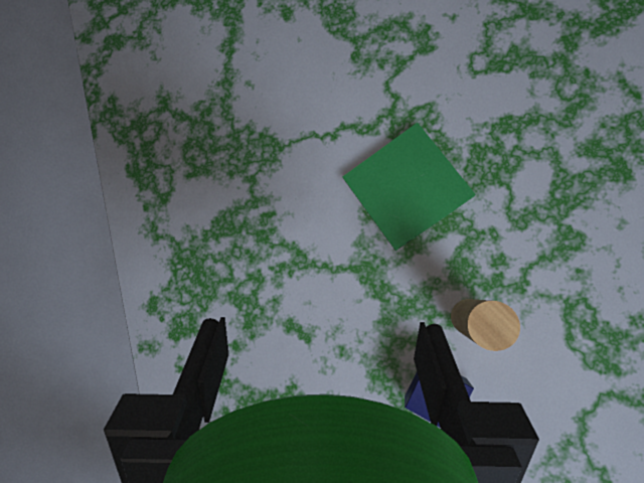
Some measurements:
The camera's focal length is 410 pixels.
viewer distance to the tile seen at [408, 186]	25.9 cm
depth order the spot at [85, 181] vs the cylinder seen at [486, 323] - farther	the spot at [85, 181]
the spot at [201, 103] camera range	30.4 cm
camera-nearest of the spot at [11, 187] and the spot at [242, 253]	the spot at [242, 253]
